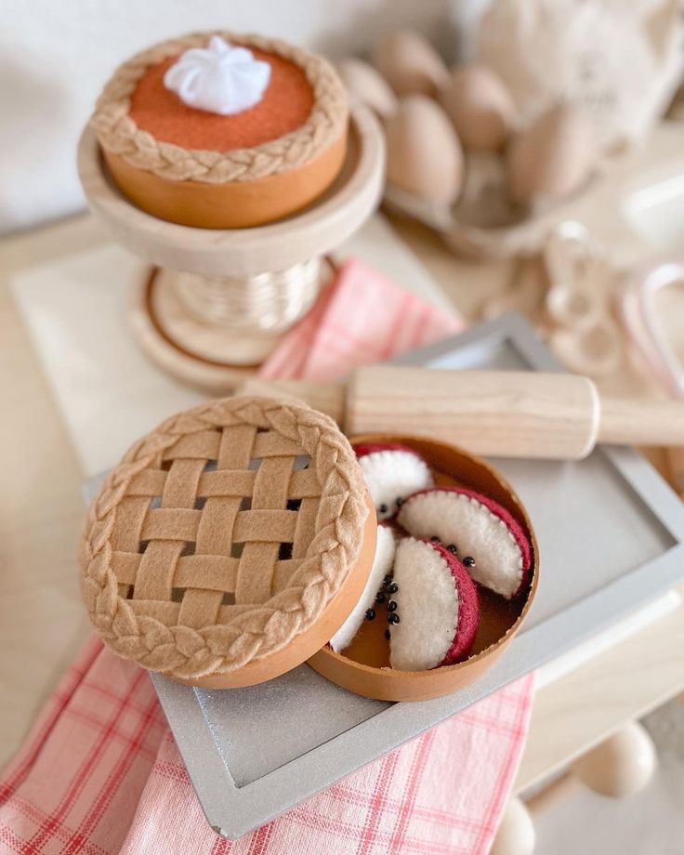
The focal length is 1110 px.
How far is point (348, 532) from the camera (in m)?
0.381
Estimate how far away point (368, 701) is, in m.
0.418
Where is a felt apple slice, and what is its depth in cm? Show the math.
Pixel: (472, 534)
Edge pixels: (413, 494), (529, 574)
Size in pixels = √((529 − 413)² + (574 − 494)²) = 141 px
Physical size ≈ 5.3 cm
Depth = focal length × physical size ÷ size in pixels = 1110 × 5.3 ÷ 141 = 41.7 cm
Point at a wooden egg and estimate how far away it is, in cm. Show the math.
Pixel: (424, 151)
Edge pixels: (407, 98), (441, 203)
Size in pixels = √((441 − 407)² + (203 − 98)²) = 110 px
Physical size ≈ 5.8 cm
Depth = focal length × physical size ÷ size in pixels = 1110 × 5.8 ÷ 110 = 58.5 cm
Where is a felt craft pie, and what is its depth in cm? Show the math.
Pixel: (229, 543)
Edge pixels: (111, 646), (346, 440)
Size in pixels = √((346 − 111)² + (646 − 440)²) = 313 px
Physical size ≈ 11.0 cm
Depth = focal length × physical size ÷ size in pixels = 1110 × 11.0 ÷ 313 = 39.0 cm
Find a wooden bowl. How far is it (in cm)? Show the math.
Pixel: (493, 607)
Edge pixels: (396, 700), (489, 464)
Size in pixels = √((489 − 396)² + (700 − 464)²) = 254 px
Physical size ≈ 9.5 cm
Depth = focal length × physical size ÷ size in pixels = 1110 × 9.5 ÷ 254 = 41.5 cm
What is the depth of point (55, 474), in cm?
53.6
